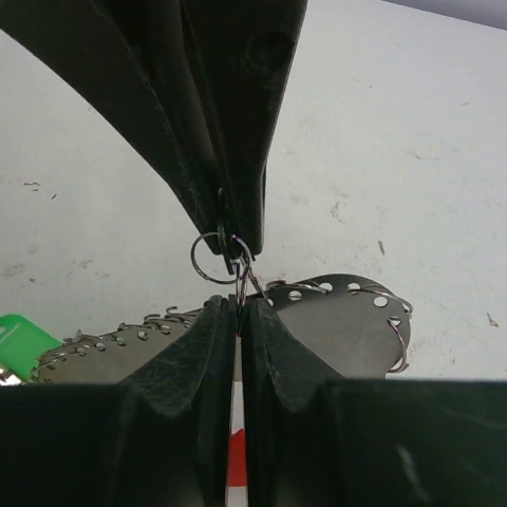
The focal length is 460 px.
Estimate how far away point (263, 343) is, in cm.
10.1
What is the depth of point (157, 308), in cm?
25.7
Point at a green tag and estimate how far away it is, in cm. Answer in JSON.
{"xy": [18, 342], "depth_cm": 22.3}
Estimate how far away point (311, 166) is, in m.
0.36
